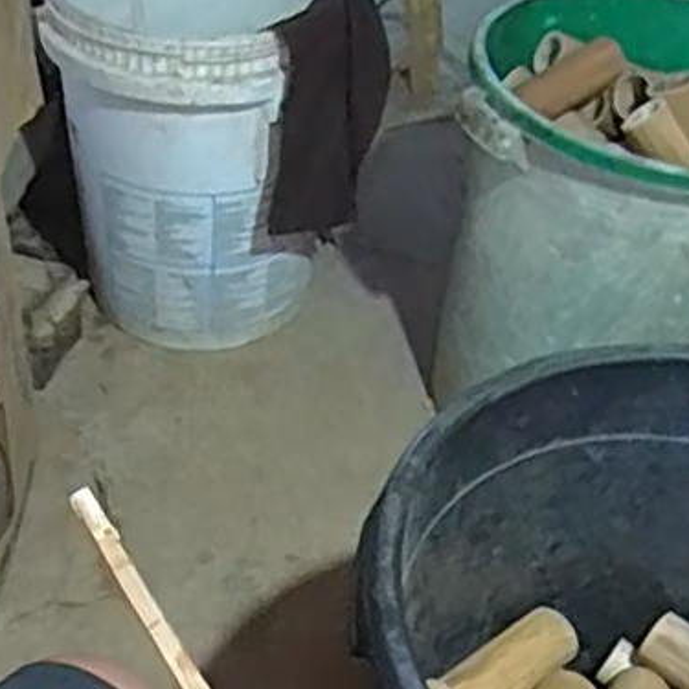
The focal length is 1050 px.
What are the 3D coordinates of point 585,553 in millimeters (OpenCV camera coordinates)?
(211, 185, 933)

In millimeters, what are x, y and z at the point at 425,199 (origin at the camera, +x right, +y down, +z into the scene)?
(161, -293, 2187)

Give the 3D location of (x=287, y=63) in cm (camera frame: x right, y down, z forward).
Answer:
(-7.2, -34.2, 131.4)

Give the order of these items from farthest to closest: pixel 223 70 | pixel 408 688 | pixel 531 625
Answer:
pixel 223 70
pixel 531 625
pixel 408 688

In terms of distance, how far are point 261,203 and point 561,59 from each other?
419 millimetres

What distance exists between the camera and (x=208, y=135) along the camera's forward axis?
4.415 ft

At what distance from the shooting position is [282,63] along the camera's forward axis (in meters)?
1.31

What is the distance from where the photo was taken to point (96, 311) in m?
1.58

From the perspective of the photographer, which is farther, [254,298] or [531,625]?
[254,298]

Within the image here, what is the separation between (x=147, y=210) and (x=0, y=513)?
0.47 m

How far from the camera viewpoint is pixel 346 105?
139.0cm

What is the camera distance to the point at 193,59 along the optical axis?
1266mm

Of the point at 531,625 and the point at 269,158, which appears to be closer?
the point at 531,625

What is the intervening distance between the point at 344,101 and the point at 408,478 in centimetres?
79.5

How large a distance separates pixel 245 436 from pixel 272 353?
0.18 meters

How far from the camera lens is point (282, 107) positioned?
4.384ft

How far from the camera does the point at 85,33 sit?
128.6cm

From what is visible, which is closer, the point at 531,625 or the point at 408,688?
the point at 408,688

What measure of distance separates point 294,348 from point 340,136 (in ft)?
1.16

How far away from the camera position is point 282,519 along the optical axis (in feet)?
4.46

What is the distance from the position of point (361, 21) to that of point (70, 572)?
76.5 centimetres

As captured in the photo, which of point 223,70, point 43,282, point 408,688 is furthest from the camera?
point 43,282

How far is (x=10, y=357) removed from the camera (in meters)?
1.12
